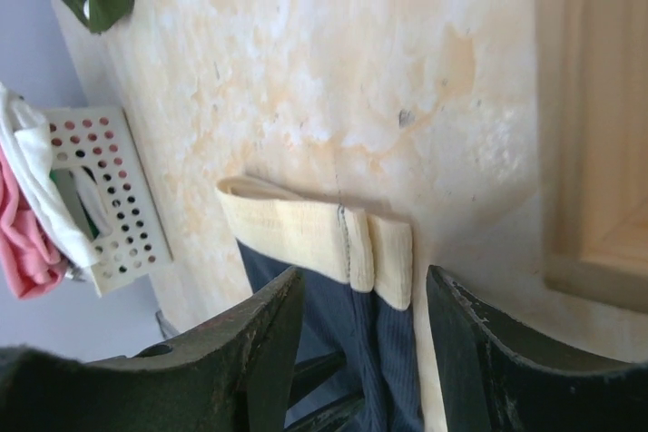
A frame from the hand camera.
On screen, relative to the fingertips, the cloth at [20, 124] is higher.
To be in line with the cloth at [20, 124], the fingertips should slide 331 mm to the left.
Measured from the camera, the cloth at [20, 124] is 364 mm away.
